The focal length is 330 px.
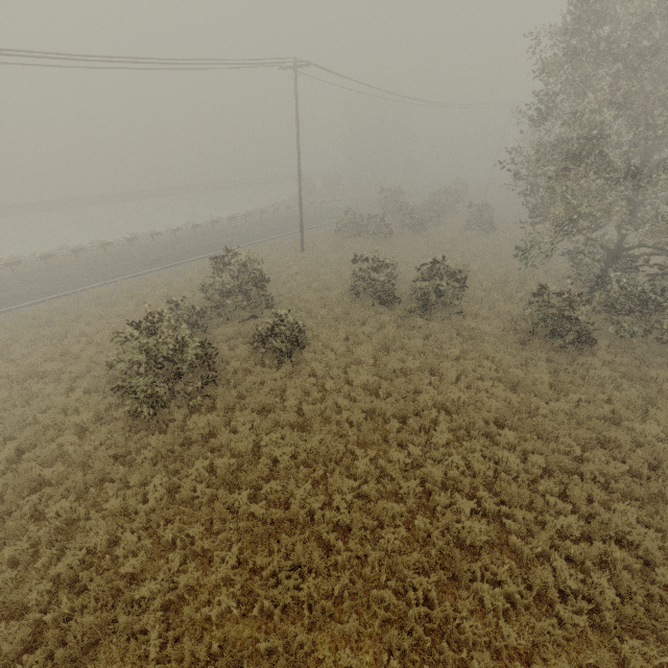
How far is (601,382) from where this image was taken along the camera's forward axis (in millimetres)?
12492

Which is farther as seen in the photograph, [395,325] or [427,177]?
[427,177]

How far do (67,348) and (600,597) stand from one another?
19.6m

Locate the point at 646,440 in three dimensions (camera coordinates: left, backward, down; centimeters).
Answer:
(-938, -1002, 321)

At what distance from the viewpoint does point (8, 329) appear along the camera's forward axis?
16.7 meters

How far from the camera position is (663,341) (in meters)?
14.3

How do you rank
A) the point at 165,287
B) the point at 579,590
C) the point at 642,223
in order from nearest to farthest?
the point at 579,590
the point at 642,223
the point at 165,287

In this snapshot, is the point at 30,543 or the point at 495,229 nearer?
the point at 30,543

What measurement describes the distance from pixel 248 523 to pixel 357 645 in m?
3.34

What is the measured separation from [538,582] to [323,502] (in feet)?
16.2

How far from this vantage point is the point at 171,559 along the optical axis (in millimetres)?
7414

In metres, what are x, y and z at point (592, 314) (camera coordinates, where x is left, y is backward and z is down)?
(-12.24, -15.83, -0.92)

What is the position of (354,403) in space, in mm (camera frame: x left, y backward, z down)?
(-708, -11617, 2414)

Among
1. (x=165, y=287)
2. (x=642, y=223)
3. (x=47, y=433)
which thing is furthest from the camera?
(x=165, y=287)

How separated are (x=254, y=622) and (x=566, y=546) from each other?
6981 mm

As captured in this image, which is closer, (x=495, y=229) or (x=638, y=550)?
(x=638, y=550)

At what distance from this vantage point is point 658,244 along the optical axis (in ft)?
45.0

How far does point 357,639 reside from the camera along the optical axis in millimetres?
6379

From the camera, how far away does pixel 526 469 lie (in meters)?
9.38

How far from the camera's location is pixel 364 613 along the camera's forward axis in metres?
6.73
